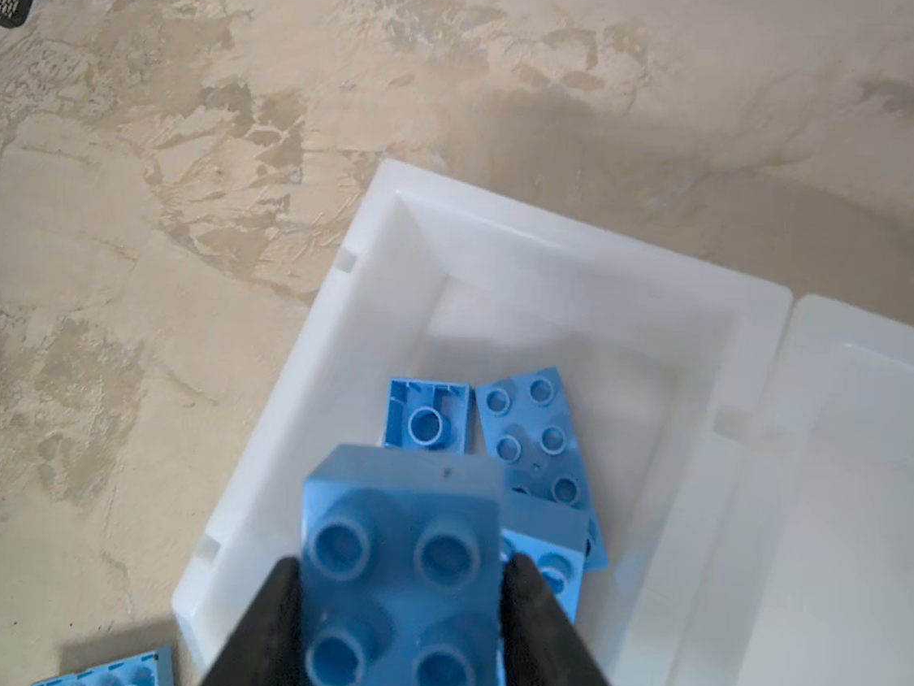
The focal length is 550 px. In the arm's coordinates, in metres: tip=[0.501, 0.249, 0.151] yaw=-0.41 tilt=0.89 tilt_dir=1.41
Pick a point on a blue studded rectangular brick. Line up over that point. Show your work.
Blue studded rectangular brick: at (402, 632)
Going straight down, the gripper lands at: (397, 600)
Offset right in the image ≈ 0.004 m
Offset up in the image ≈ -0.002 m
Image right, in the arm's axes = (cos(yaw), sin(yaw)) = (cos(-0.41), sin(-0.41)) = (0.917, -0.399)
Image up, in the arm's axes = (-sin(yaw), cos(yaw)) = (0.399, 0.917)
Move = offset right * image right + offset up * image up = 0.004 * (0.917, -0.399) + (-0.002) * (0.399, 0.917) = (0.003, -0.003) m
Goal = tip + move = (0.501, 0.249) + (0.003, -0.003) = (0.504, 0.246) m
Length of the move = sqrt(0.003^2 + (-0.003)^2) = 0.004 m
Already lined up (within 0.02 m)? 0.004 < 0.02, so yes
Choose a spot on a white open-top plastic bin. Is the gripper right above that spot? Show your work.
White open-top plastic bin: at (569, 242)
Going straight down, the gripper lands at: (397, 600)
Offset right in the image ≈ 0.037 m
Offset up in the image ≈ 0.080 m
Image right, in the arm's axes = (cos(yaw), sin(yaw)) = (cos(-0.41), sin(-0.41)) = (0.917, -0.399)
Image up, in the arm's axes = (-sin(yaw), cos(yaw)) = (0.399, 0.917)
Move = offset right * image right + offset up * image up = 0.037 * (0.917, -0.399) + 0.080 * (0.399, 0.917) = (0.066, 0.059) m
Goal = tip + move = (0.501, 0.249) + (0.066, 0.059) = (0.567, 0.308) m
Length of the move = sqrt(0.066^2 + 0.059^2) = 0.089 m
Lined up (within 0.02 m)? 0.089 >= 0.02, so no
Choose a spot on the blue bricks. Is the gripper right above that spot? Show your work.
Blue bricks: at (540, 437)
Going straight down, the gripper lands at: (397, 600)
Offset right in the image ≈ 0.022 m
Offset up in the image ≈ 0.037 m
Image right, in the arm's axes = (cos(yaw), sin(yaw)) = (cos(-0.41), sin(-0.41)) = (0.917, -0.399)
Image up, in the arm's axes = (-sin(yaw), cos(yaw)) = (0.399, 0.917)
Move = offset right * image right + offset up * image up = 0.022 * (0.917, -0.399) + 0.037 * (0.399, 0.917) = (0.035, 0.025) m
Goal = tip + move = (0.501, 0.249) + (0.035, 0.025) = (0.536, 0.274) m
Length of the move = sqrt(0.035^2 + 0.025^2) = 0.043 m
Lined up (within 0.02 m)? 0.043 >= 0.02, so no
